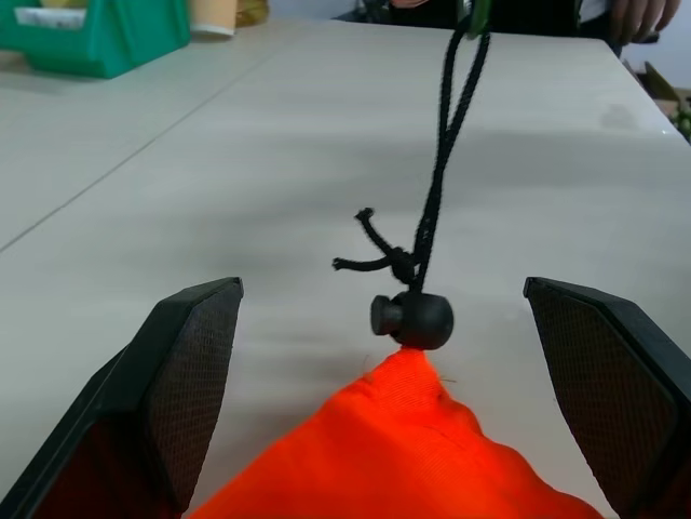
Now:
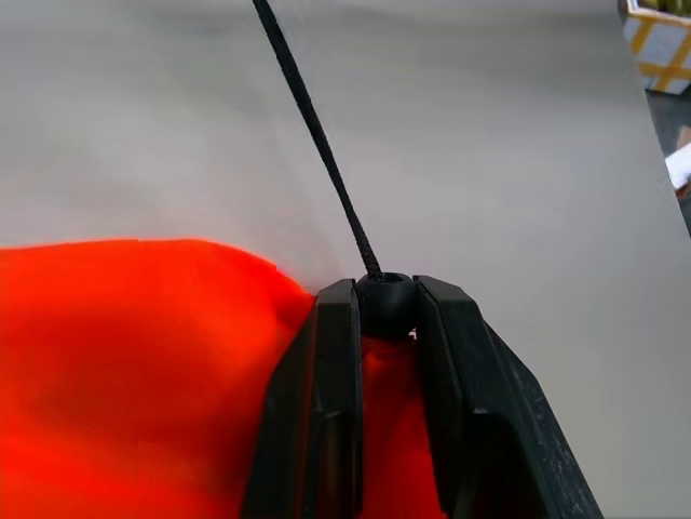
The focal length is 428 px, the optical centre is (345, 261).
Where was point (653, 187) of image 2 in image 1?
out of view
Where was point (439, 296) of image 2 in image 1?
on the gripper
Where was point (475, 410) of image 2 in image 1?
on the gripper
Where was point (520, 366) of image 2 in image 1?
on the gripper
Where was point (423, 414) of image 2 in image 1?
on the gripper
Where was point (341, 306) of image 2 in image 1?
on the gripper
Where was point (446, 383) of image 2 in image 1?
on the gripper
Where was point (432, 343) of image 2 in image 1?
on the gripper
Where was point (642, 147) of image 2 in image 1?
out of view
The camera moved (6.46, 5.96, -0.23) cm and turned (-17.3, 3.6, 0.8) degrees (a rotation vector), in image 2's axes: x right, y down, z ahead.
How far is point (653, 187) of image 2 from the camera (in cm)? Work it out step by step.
Same point in image 1: out of view, so can't triangulate
Estimated depth ≈ 15.8 cm
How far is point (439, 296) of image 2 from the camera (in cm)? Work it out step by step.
Same point in image 1: it moves with the camera, so can't triangulate
Estimated depth ≈ 8.1 cm
